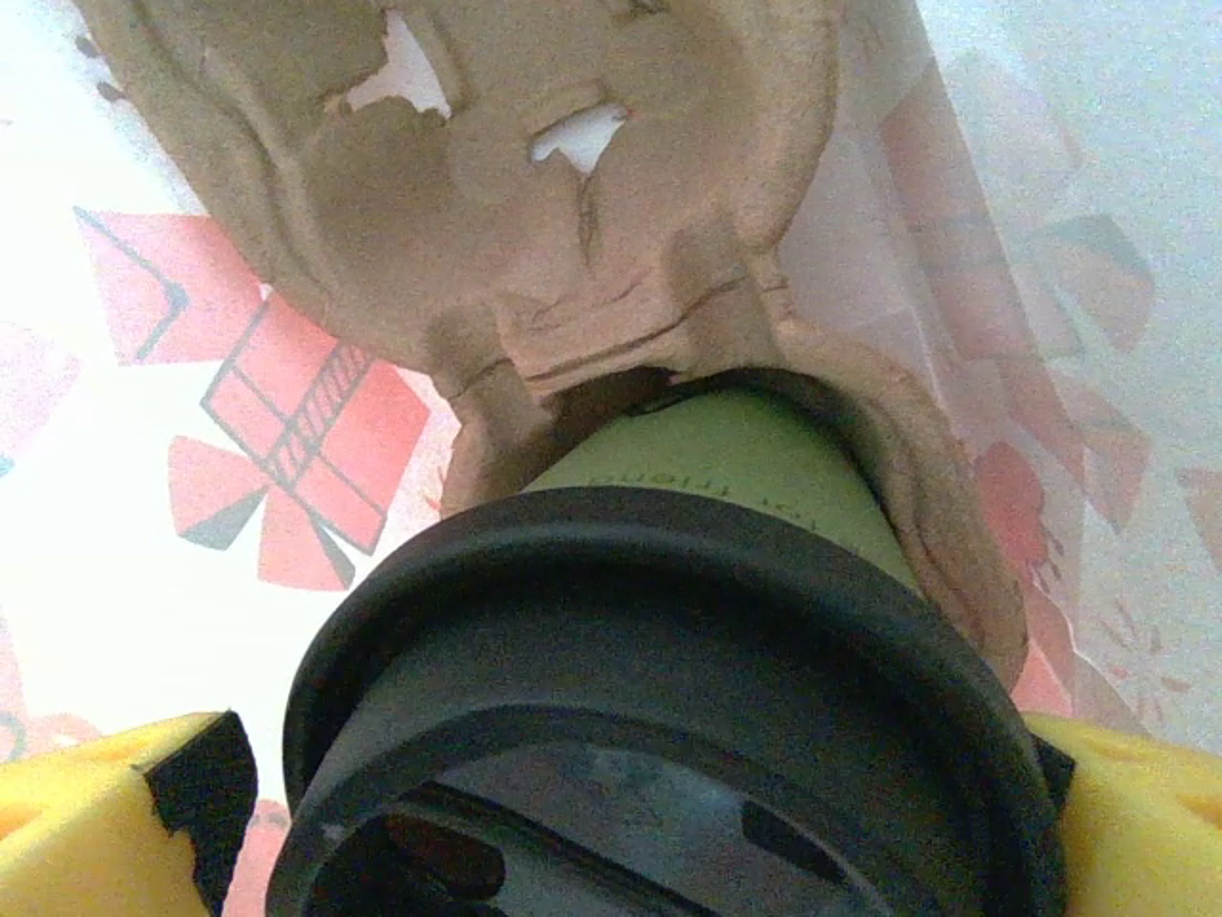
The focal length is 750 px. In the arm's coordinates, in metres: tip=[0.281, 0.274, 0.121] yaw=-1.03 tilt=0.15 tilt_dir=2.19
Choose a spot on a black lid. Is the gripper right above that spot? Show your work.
Black lid: at (650, 709)
Where the gripper would land: (616, 750)
Gap right in the picture ≈ 0.005 m
Gap up in the picture ≈ 0.025 m
Picture right, in the arm's axes = (cos(yaw), sin(yaw)) = (cos(-1.03), sin(-1.03)) = (0.515, -0.857)
Picture up, in the arm's axes = (-sin(yaw), cos(yaw)) = (0.857, 0.515)
Move = gap right × picture right + gap up × picture up = 0.005 × (0.515, -0.857) + 0.025 × (0.857, 0.515) = (0.024, 0.009) m
Goal = tip + move = (0.281, 0.274) + (0.024, 0.009) = (0.305, 0.283) m
Distance to move = √(0.024² + 0.009²) = 0.026 m
Lined up (within 0.02 m)? 0.026 ≥ 0.02, so no
